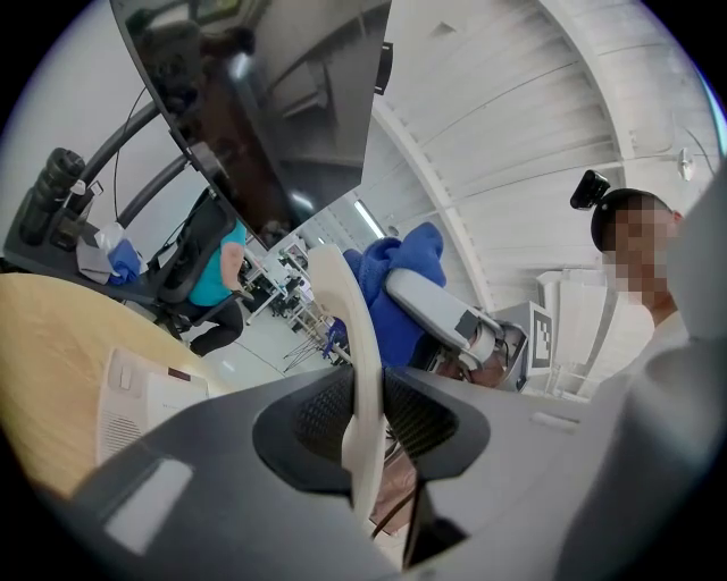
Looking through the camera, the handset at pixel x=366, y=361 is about 98 millimetres away.
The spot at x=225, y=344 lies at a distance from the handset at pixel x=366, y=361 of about 1400 millimetres.
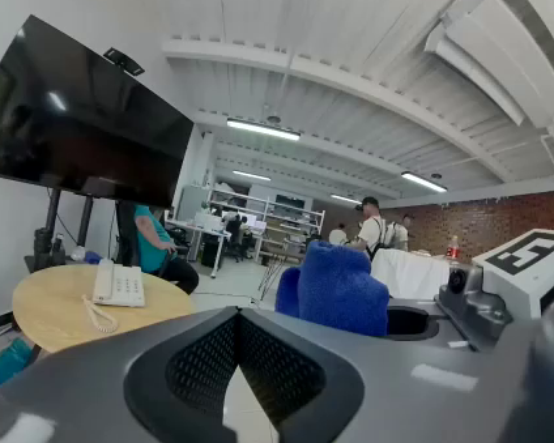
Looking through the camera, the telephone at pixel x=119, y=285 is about 496 millimetres away.
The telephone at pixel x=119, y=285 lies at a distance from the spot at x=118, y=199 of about 644 millimetres.
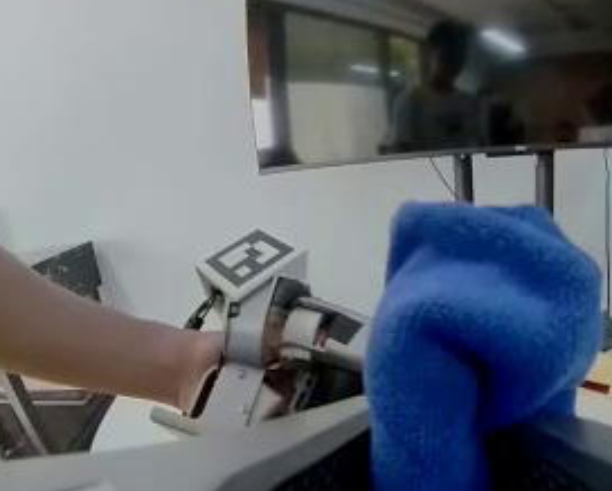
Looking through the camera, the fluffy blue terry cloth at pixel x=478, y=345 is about 64 millimetres away.
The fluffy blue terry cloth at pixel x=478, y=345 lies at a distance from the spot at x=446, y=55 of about 692 millimetres.
